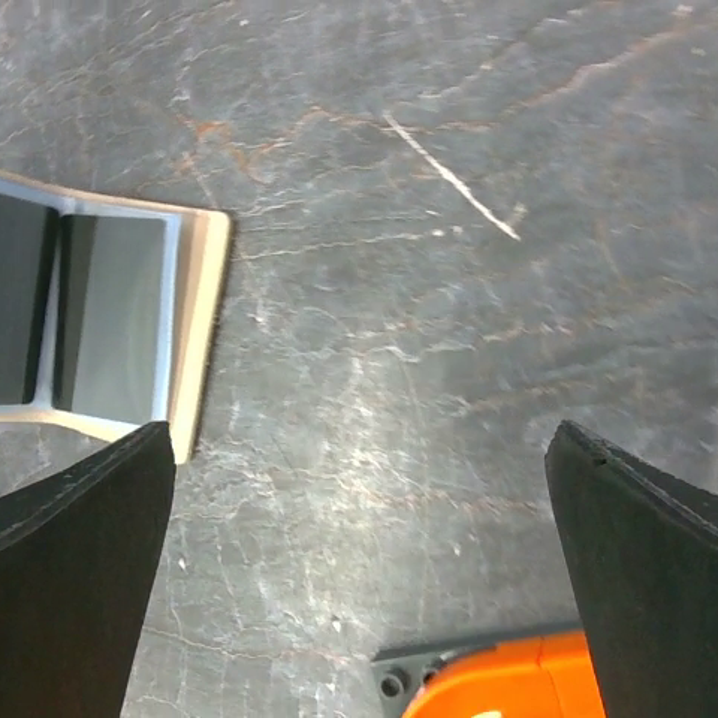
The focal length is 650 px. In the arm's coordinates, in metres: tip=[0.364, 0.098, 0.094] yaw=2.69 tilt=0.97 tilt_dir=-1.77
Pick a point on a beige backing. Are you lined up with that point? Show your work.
Beige backing: pixel (204, 238)
Spot straight below the gripper: (446, 416)
Offset right in the picture ≈ -0.098 m
Offset up in the picture ≈ 0.070 m
Picture right, in the arm's axes = (cos(yaw), sin(yaw)) = (cos(2.69), sin(2.69)) = (-0.900, 0.436)
Picture up, in the arm's axes = (-sin(yaw), cos(yaw)) = (-0.436, -0.900)
Move = offset right * picture right + offset up * picture up = -0.098 * (-0.900, 0.436) + 0.070 * (-0.436, -0.900) = (0.058, -0.106) m
Goal = tip + move = (0.364, 0.098) + (0.058, -0.106) = (0.422, -0.008) m
Length of the move = sqrt(0.058^2 + (-0.106)^2) = 0.121 m
Lined up (within 0.02 m)? 0.121 >= 0.02, so no
